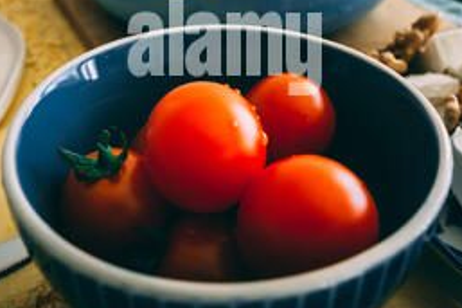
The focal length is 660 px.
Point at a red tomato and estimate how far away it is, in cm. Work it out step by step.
Position in the image: (304, 217)
Opposite edges: (236, 236), (371, 197)
Span in pixels = √((371 - 236)² + (236 - 197)²) = 141 px
Actual span ≈ 4.5 cm
Distance from the camera = focal length · actual span / span in pixels = 660 · 4.5 / 141 = 21.1 cm
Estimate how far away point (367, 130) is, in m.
0.254
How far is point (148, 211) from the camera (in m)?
0.229
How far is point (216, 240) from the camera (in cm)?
22.3
